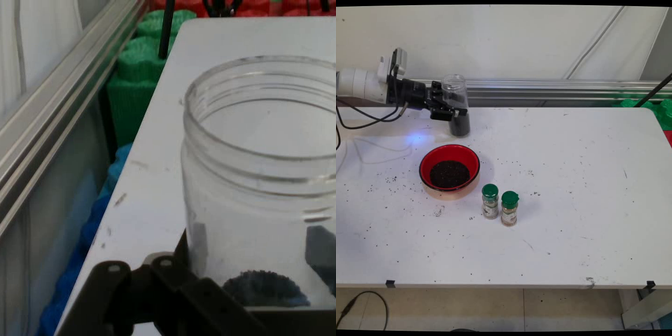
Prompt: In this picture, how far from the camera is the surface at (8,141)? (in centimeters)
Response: 49.6

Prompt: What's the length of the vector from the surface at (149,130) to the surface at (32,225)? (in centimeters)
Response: 30.1

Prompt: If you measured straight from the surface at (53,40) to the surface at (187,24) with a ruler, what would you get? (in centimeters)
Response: 22.4

